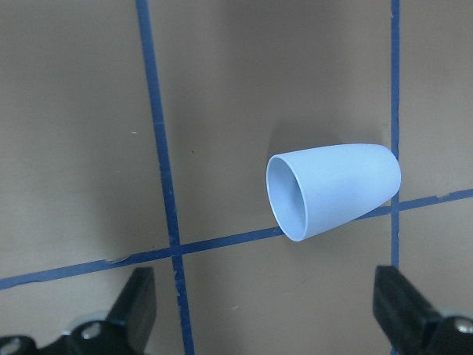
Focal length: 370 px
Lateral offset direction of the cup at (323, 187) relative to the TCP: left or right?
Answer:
Right.
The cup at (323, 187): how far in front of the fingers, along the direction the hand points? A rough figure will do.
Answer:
14 cm.
